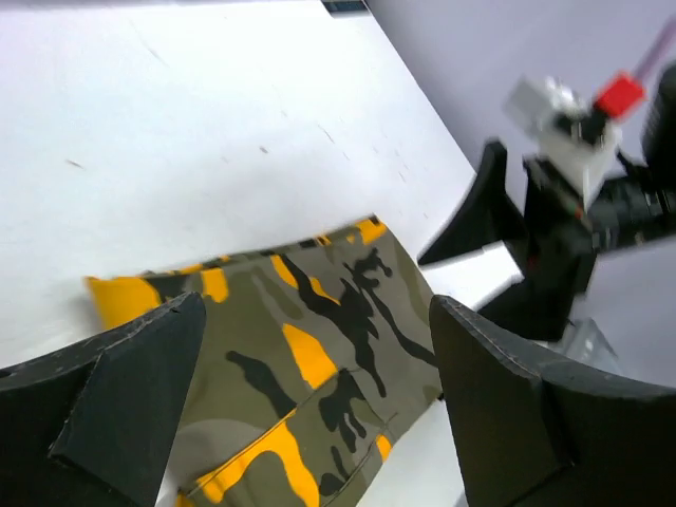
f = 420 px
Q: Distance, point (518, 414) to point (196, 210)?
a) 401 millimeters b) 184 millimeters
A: a
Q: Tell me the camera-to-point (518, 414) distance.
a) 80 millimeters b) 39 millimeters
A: a
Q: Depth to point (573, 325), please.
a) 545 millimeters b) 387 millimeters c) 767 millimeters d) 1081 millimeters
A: c
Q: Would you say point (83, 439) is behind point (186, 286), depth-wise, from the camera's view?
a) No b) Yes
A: a
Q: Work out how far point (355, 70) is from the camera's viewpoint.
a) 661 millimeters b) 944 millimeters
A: a
